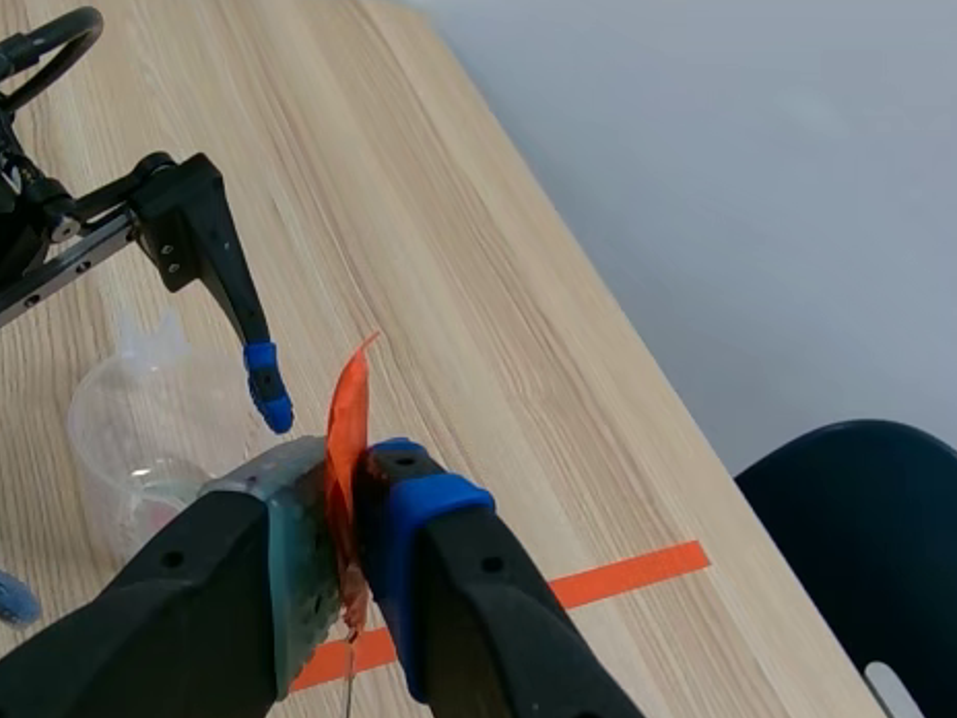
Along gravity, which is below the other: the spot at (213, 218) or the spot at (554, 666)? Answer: the spot at (213, 218)
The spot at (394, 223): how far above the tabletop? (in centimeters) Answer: 0.0 centimeters
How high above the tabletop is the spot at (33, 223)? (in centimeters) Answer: 21.6 centimeters
